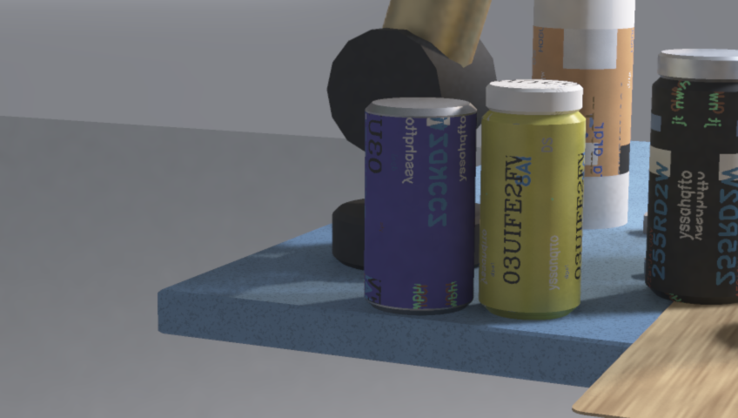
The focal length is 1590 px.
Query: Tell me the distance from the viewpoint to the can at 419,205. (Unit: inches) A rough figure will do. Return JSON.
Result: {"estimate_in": 36}
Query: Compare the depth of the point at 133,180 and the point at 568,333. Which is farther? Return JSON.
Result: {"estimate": "point at 133,180"}
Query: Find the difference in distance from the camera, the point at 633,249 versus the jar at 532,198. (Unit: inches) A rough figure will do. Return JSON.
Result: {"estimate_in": 9}
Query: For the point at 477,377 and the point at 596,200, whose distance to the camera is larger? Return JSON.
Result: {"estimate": "point at 477,377"}
